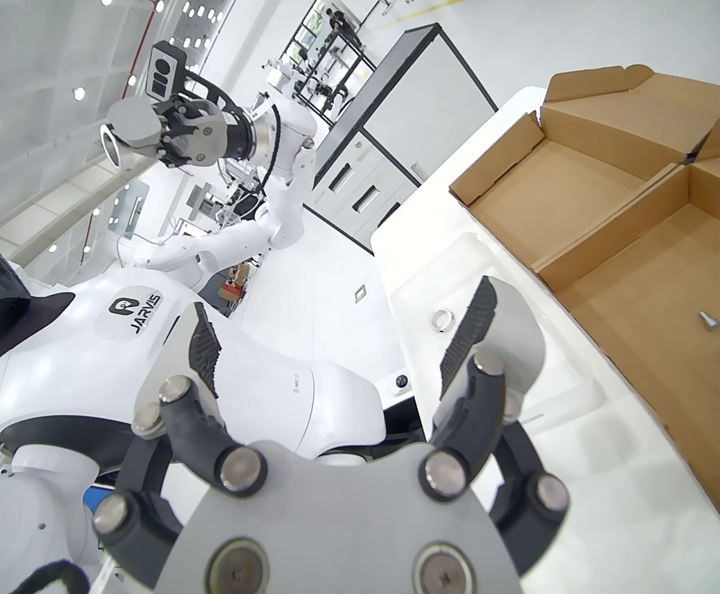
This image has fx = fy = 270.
How far does the surface at column 57, row 253 lie from the point of view of this shot? Use feet. Roughly is fine. Return JSON. -> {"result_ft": 15}
Guess how far the surface at column 314, row 32 is from the lens. Use feet. Roughly is fine. Return JSON. -> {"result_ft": 13}
Who's farther from the camera here, the surface at column 112, row 77 or the surface at column 600, row 195? Return JSON. -> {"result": "surface at column 112, row 77"}
I want to know how far the surface at column 112, row 22 is from the camera. Use feet. Roughly is fine. Return JSON. -> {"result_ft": 12}
How far do you reckon the surface at column 387, row 500 is from the surface at column 112, row 77? Use feet. Roughly is fine. Return JSON. -> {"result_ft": 22}
Who's farther from the camera here, the surface at column 317, row 399 or the surface at column 387, row 500? Return JSON. -> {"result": "surface at column 317, row 399"}
